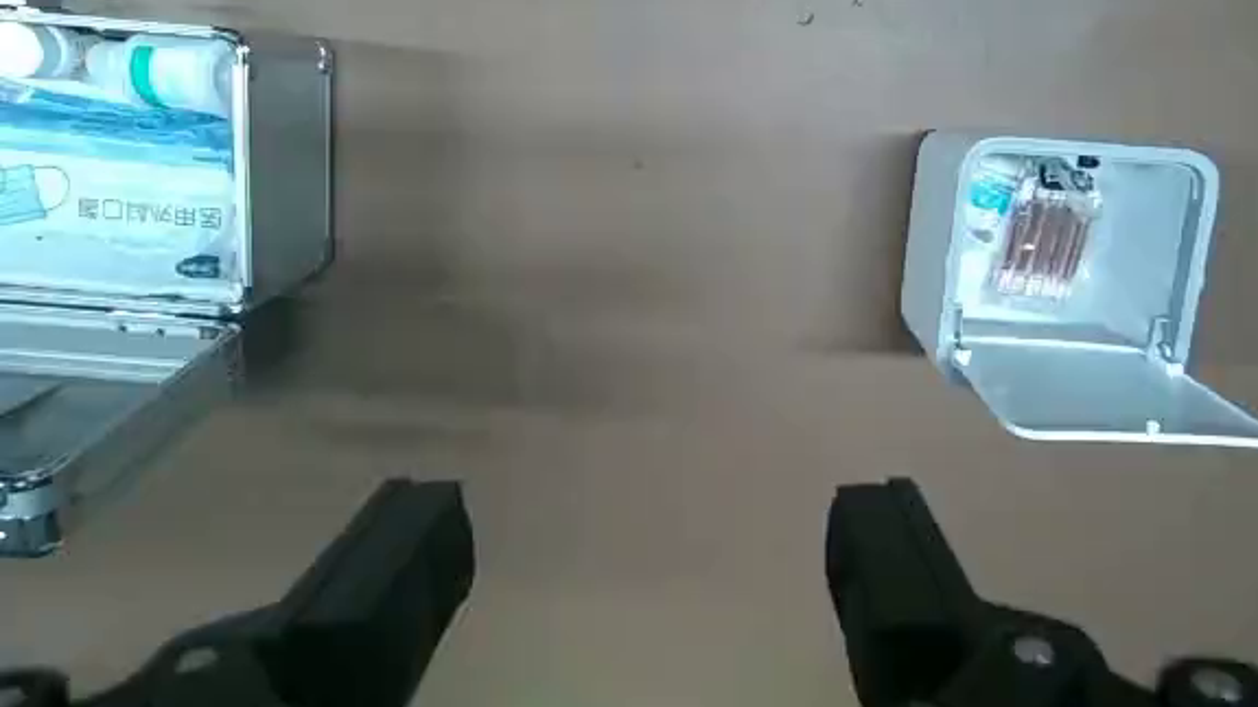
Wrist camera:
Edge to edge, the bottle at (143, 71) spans 3.8 cm.
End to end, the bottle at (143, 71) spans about 8.4 cm.
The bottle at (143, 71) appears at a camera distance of 46.0 cm.
